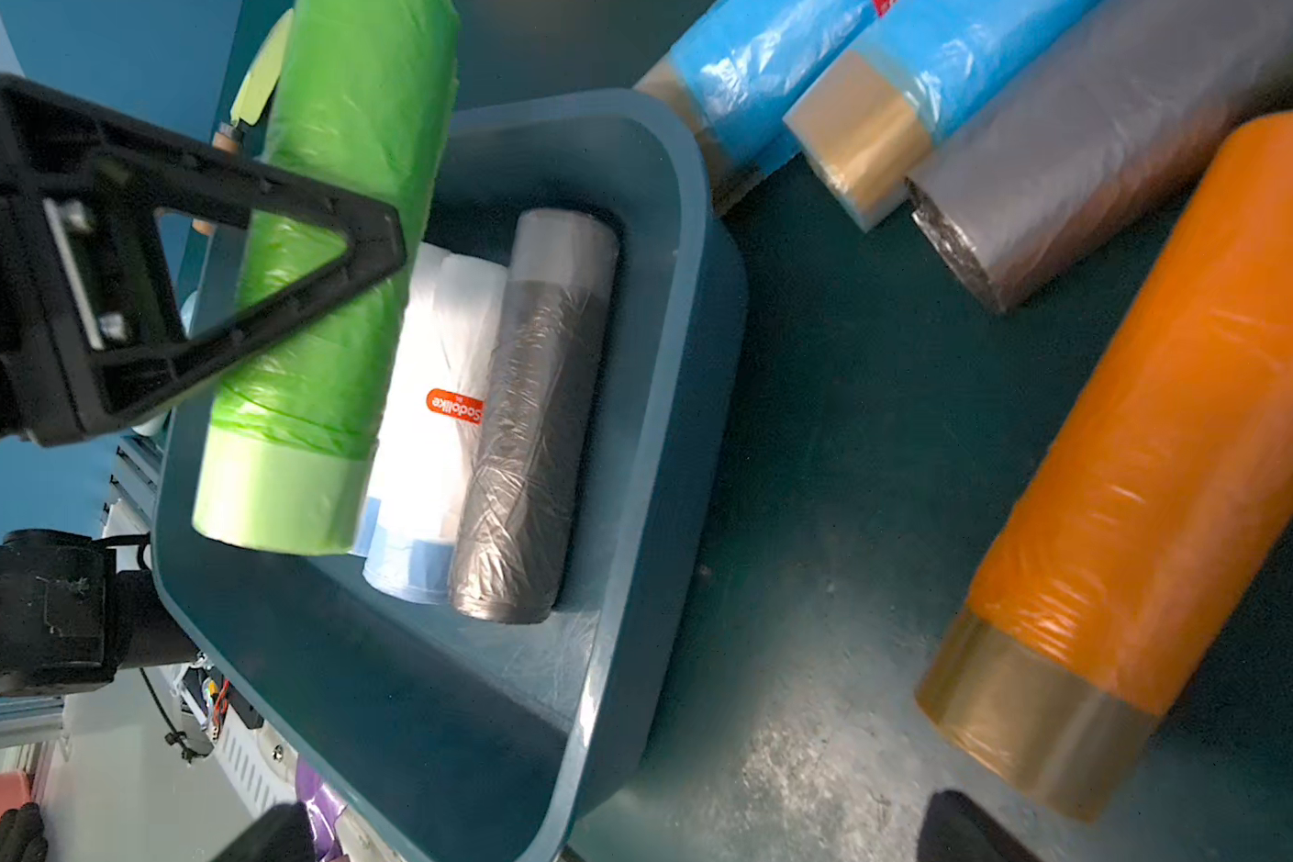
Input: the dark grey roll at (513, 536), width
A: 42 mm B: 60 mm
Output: A
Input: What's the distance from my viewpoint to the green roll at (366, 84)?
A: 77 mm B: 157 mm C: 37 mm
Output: B
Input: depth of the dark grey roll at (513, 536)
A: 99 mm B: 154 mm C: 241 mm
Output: C
